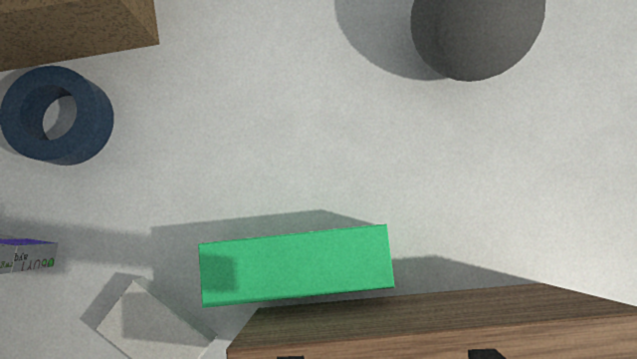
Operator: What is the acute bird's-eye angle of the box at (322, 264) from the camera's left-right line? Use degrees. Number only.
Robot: 6
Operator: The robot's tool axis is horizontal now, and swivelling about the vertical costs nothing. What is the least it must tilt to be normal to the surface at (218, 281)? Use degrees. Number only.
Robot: 90
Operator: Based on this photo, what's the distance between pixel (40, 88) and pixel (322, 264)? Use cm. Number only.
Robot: 18.8
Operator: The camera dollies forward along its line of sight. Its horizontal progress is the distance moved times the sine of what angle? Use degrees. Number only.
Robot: 7
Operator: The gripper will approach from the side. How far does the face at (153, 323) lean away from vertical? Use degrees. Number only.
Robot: 90
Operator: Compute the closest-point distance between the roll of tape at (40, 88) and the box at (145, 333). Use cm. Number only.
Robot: 7.8
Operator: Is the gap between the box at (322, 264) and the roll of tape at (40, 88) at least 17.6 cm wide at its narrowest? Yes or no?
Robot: no
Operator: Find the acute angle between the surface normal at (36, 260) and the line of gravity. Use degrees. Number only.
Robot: 90
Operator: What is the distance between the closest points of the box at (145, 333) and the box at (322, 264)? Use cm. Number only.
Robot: 1.8
